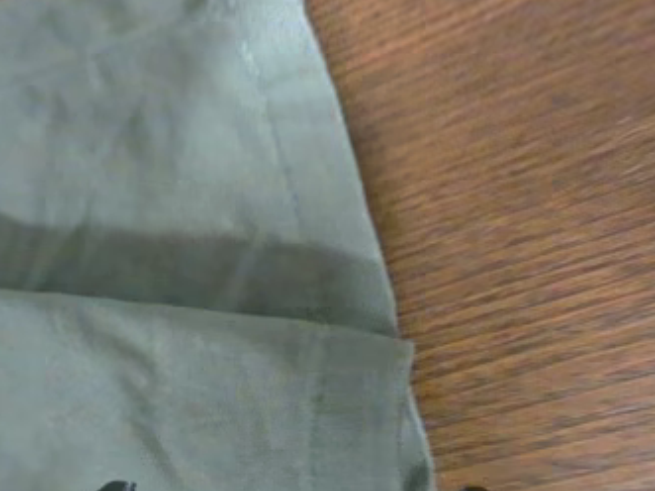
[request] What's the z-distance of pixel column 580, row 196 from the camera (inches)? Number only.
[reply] 5.4
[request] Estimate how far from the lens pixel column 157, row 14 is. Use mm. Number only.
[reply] 175
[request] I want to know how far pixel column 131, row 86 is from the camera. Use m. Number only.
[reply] 0.174
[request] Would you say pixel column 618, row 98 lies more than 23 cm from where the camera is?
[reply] no
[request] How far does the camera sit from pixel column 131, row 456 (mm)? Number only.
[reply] 156
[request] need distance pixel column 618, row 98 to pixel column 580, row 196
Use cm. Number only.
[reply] 2.2
